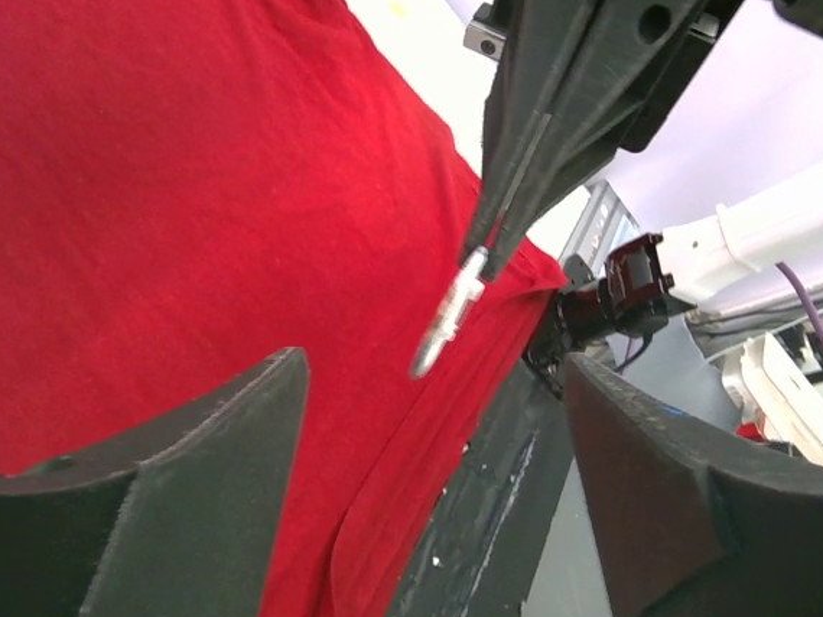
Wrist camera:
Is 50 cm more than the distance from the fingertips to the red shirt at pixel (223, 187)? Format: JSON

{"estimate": true}

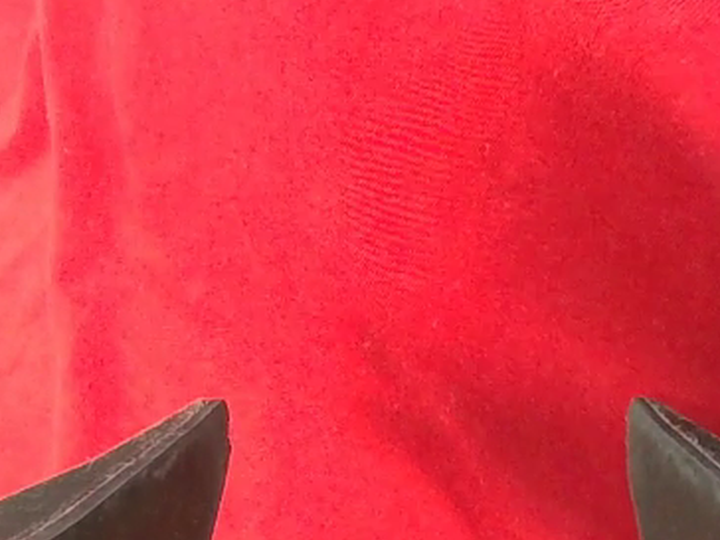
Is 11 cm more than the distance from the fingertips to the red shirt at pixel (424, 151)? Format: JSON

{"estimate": true}

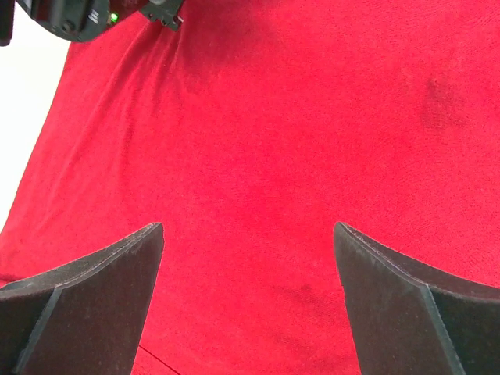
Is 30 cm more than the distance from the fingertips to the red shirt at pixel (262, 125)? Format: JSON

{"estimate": true}

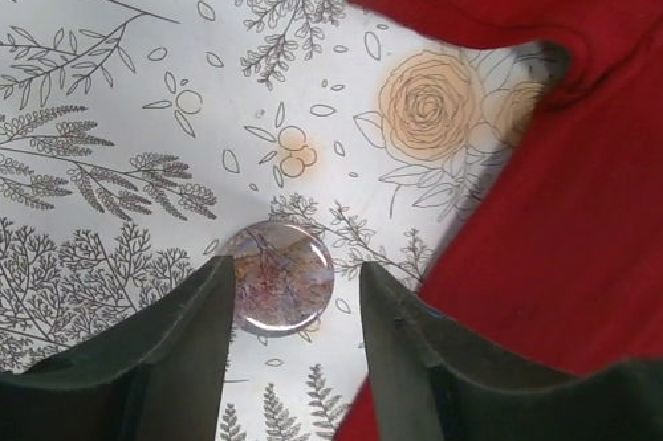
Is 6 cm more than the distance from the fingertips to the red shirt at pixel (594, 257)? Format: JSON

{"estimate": false}

